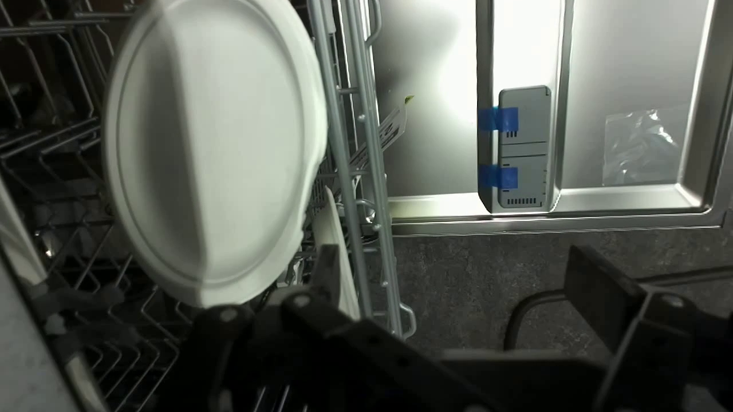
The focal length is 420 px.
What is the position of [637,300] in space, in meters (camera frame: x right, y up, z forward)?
(0.079, -0.028, 0.124)

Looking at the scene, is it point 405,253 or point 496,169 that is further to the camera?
point 405,253

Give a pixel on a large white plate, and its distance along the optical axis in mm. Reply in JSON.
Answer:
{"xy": [229, 143], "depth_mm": 225}

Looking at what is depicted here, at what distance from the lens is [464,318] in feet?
3.528

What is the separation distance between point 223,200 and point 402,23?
0.534 meters

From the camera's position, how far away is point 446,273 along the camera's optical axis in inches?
40.57

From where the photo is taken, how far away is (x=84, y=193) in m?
0.393

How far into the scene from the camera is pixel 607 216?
2.275 ft

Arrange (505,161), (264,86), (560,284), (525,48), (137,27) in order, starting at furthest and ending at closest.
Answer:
(560,284) → (505,161) → (525,48) → (137,27) → (264,86)

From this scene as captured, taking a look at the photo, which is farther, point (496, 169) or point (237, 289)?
point (496, 169)

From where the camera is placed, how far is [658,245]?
3.126ft

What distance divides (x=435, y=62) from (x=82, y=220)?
1.741 ft

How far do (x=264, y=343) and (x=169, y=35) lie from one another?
0.663 feet

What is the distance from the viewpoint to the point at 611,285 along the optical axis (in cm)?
13.1

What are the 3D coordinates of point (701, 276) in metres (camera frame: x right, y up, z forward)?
(0.761, -0.159, 0.960)

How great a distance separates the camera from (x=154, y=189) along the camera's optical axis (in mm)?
258

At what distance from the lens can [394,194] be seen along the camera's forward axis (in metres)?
0.776

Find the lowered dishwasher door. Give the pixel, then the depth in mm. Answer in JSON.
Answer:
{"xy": [436, 143], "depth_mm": 728}

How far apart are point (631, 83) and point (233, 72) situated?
64.7 centimetres
